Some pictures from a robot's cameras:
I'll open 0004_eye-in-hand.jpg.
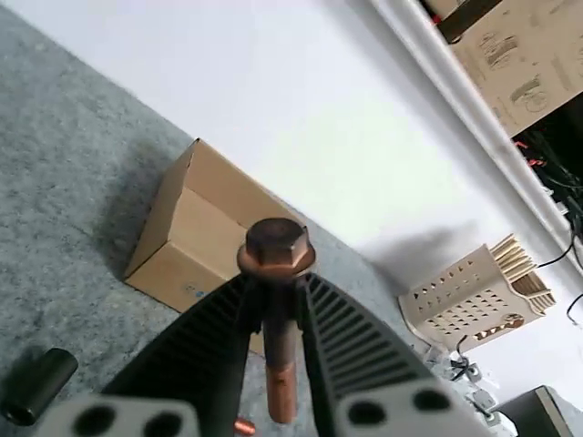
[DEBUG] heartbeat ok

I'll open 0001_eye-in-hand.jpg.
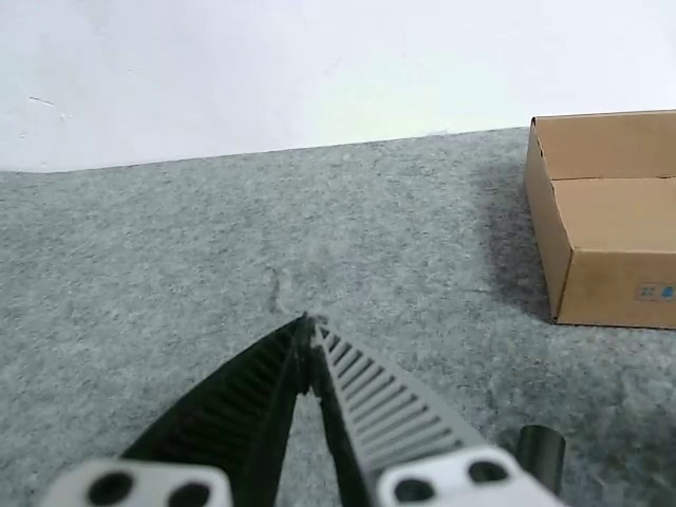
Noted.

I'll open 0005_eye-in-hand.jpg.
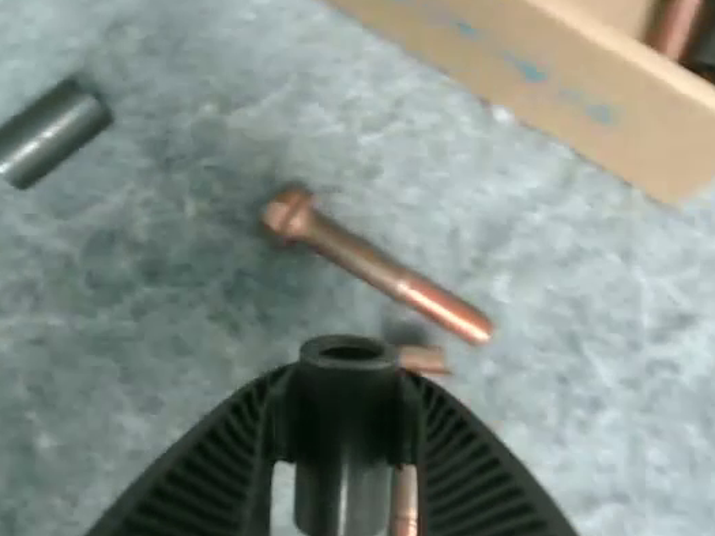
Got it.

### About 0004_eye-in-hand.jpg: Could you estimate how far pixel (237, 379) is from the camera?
0.094 m

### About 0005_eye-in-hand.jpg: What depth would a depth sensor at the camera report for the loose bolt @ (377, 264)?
0.177 m

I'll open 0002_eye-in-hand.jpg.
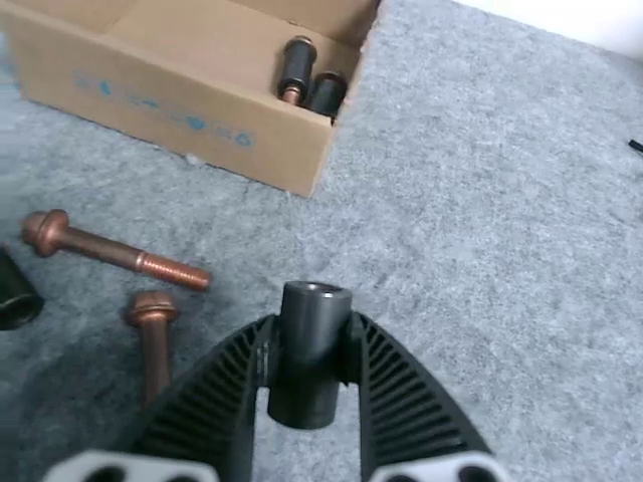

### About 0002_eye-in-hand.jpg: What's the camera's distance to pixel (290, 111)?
0.194 m

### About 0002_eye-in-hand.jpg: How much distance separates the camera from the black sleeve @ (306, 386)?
0.119 m

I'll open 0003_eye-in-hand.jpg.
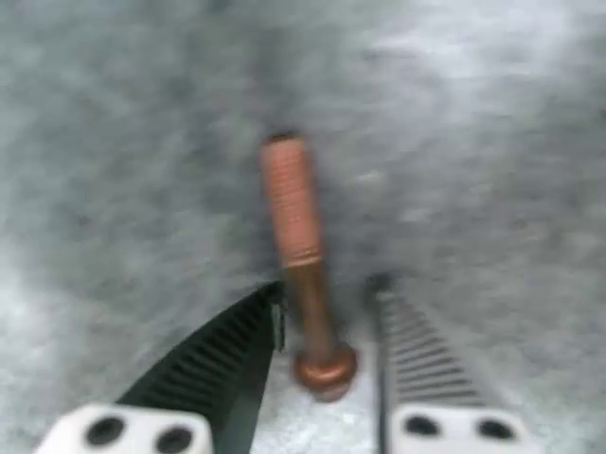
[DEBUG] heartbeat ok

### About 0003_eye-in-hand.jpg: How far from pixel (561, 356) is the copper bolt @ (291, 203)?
0.107 m

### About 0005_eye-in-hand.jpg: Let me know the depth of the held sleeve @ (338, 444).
0.111 m

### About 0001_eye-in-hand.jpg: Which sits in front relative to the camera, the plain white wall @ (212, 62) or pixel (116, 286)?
pixel (116, 286)

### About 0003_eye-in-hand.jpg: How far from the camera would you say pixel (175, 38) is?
0.097 m

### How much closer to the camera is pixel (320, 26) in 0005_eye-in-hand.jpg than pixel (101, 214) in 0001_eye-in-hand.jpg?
0.210 m

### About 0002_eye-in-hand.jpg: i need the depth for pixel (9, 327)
0.167 m

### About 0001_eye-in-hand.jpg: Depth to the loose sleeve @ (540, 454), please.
0.184 m

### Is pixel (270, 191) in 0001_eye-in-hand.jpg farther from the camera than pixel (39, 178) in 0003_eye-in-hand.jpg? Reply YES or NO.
YES

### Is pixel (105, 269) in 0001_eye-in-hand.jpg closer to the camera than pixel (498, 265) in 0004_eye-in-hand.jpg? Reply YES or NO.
YES

